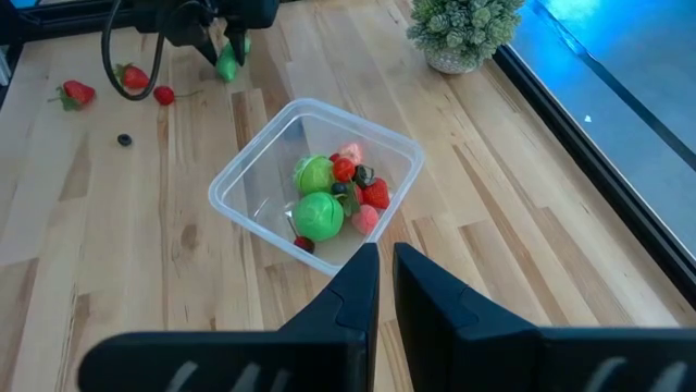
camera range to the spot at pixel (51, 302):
35.1cm
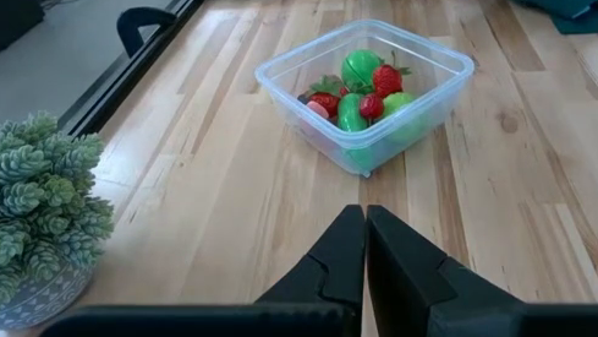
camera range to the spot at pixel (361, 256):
7.4cm
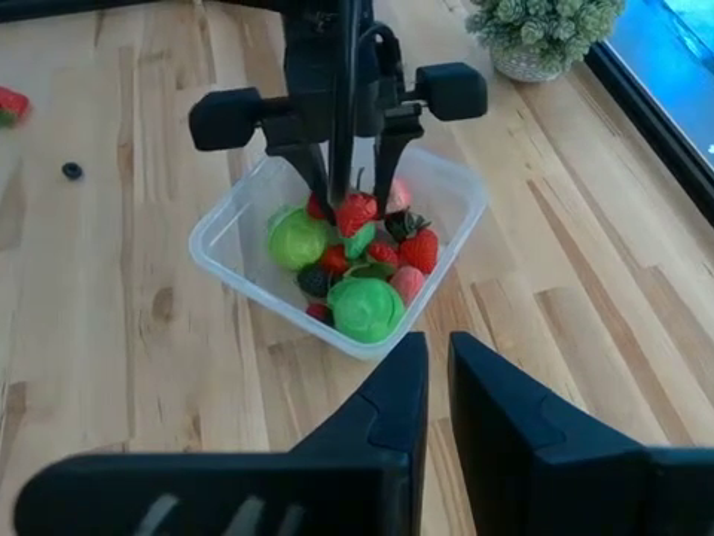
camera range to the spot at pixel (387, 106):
28.3cm
